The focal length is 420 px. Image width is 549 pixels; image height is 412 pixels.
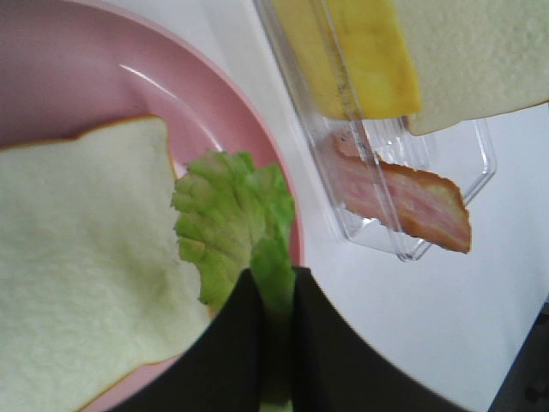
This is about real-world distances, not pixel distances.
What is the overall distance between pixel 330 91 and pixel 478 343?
1.048 feet

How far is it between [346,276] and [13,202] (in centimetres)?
21.4

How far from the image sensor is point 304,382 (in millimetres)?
82

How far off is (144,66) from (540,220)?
20.23 inches

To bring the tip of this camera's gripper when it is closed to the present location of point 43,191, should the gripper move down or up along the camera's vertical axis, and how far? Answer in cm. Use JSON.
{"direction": "up", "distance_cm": 3.0}

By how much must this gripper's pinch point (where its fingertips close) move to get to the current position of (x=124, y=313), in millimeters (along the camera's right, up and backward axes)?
(-59, -19, -50)

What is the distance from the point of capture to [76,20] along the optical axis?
0.162 meters

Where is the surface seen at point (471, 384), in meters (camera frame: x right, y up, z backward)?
(0.188, -0.186, -0.405)

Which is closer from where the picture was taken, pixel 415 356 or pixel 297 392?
pixel 297 392

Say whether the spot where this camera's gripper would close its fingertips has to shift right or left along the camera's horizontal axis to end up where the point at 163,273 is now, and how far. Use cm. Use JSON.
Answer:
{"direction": "left", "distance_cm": 4.7}

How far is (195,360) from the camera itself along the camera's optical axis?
0.242 ft

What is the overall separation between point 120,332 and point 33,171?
71mm

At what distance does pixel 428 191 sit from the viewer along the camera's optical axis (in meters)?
0.216

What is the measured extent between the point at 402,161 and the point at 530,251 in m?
0.273

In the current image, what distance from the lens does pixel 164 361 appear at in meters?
0.187

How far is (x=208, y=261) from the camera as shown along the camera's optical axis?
0.464 feet

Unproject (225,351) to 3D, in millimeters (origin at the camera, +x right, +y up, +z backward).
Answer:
(-9, -30, -77)

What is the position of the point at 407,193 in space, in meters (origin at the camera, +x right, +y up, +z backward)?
(0.073, -0.003, -0.230)

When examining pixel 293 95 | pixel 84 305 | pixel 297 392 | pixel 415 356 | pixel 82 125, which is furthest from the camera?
pixel 415 356

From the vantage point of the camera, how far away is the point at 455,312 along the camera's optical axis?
1.278 feet

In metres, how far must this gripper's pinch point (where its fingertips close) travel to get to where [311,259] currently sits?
0.157

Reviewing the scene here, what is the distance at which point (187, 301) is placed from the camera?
0.624 feet

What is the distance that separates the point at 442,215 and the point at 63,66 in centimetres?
18.6

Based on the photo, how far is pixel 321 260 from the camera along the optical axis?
0.280 meters

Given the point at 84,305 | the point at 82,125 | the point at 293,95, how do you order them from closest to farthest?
the point at 84,305, the point at 82,125, the point at 293,95

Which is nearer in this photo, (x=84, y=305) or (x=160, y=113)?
(x=84, y=305)

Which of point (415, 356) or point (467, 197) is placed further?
point (415, 356)
